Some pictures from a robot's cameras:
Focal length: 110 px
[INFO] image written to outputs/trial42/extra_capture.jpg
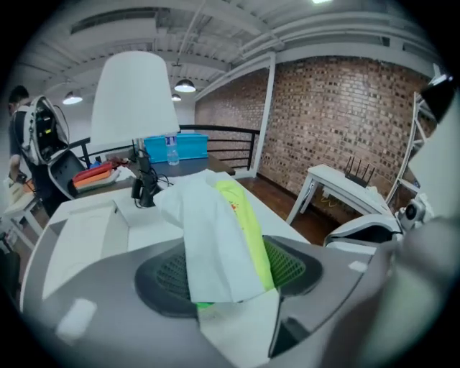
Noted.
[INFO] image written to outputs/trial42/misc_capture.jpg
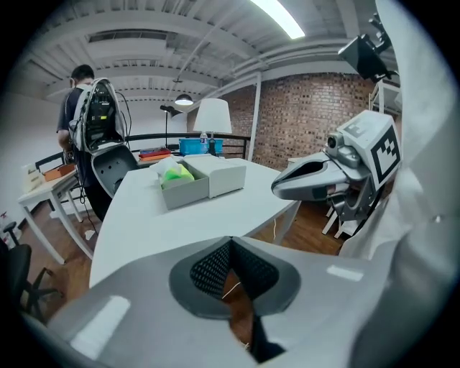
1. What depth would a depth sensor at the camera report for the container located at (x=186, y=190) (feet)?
0.8 feet
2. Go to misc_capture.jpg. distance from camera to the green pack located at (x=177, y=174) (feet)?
0.9 feet
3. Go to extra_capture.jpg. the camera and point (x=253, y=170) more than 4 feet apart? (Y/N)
Y
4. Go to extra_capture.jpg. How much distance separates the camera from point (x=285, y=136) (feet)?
5.5 feet
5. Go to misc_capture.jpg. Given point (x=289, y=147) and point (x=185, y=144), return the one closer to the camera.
point (x=185, y=144)
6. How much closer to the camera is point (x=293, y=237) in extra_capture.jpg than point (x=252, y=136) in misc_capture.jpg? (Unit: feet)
7.2 feet
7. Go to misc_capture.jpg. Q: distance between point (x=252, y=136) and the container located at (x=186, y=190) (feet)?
8.4 feet
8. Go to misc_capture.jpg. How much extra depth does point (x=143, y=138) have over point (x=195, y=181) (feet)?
3.4 feet
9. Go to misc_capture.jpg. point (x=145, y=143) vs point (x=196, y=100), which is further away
point (x=196, y=100)
